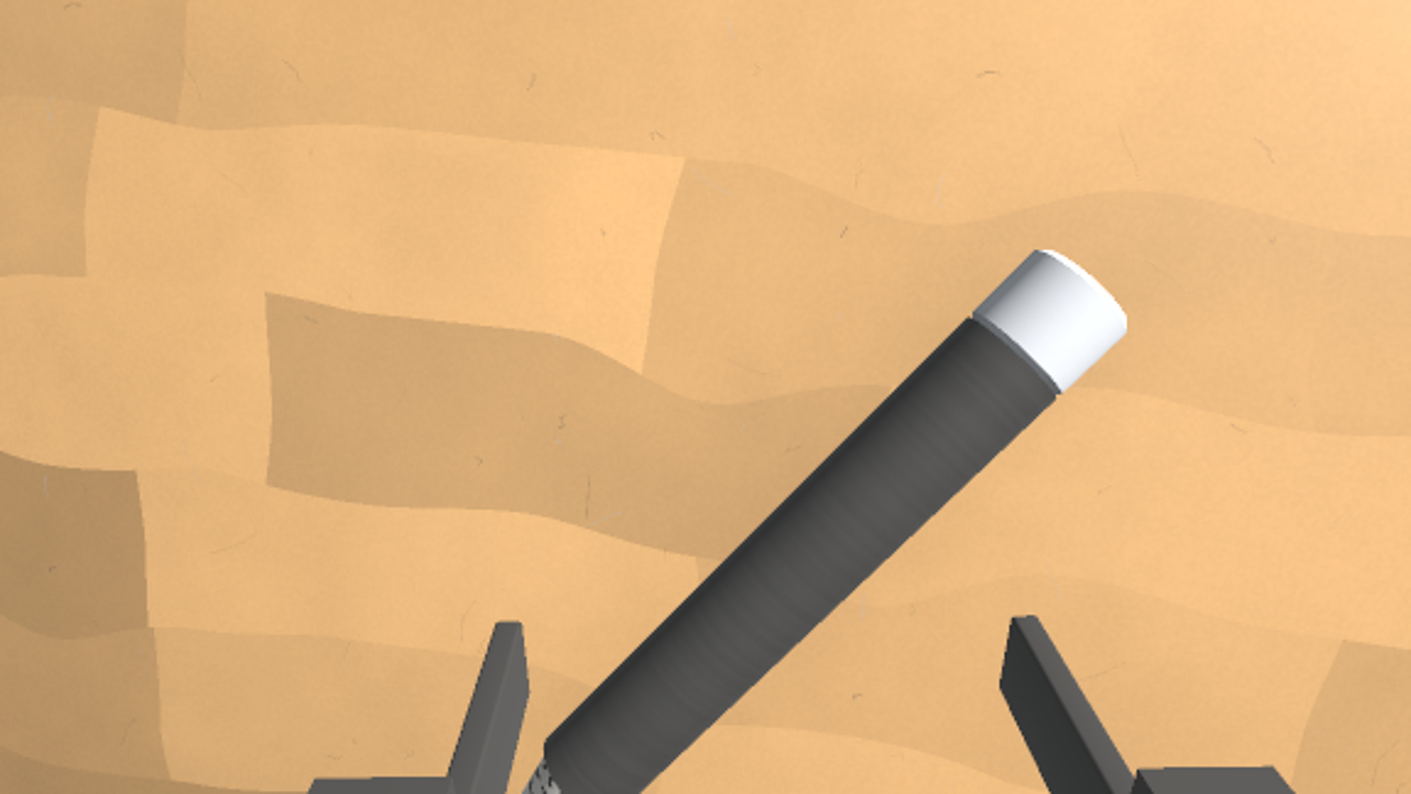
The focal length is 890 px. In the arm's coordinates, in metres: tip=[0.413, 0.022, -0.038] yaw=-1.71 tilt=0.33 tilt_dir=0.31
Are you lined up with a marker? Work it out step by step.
Marker: at (819, 545)
Spot straight below the gripper: (769, 630)
Gap right in the image ~ 0.007 m
Gap up in the image ~ 0.014 m
Image right, in the arm's axes = (cos(yaw), sin(yaw)) = (cos(-1.71), sin(-1.71)) = (-0.139, -0.990)
Image up, in the arm's axes = (-sin(yaw), cos(yaw)) = (0.990, -0.139)
Move = gap right * image right + gap up * image up = 0.007 * (-0.139, -0.990) + 0.014 * (0.990, -0.139) = (0.013, -0.009) m
New position = tip + move = (0.413, 0.022) + (0.013, -0.009) = (0.426, 0.013) m
Distance to move = sqrt(0.013**2 + (-0.009)**2) = 0.016 m
Lined up (within 0.02 m)? 0.016 < 0.02, so yes
